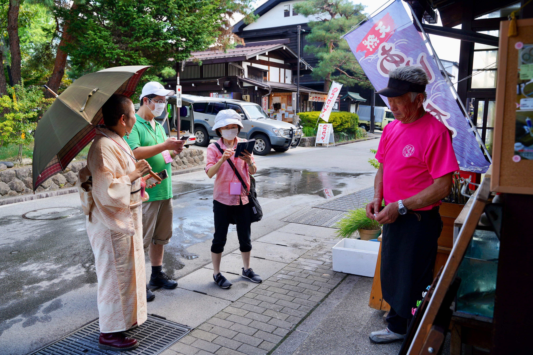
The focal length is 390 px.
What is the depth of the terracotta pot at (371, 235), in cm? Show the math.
Edges: (358, 231), (381, 232)
Actual span ≈ 27.5 cm
Span in pixels = √((381 - 358)² + (232 - 231)²) = 23 px
Distance from the camera = focal length · actual span / span in pixels = 390 · 27.5 / 23 = 466.3 cm
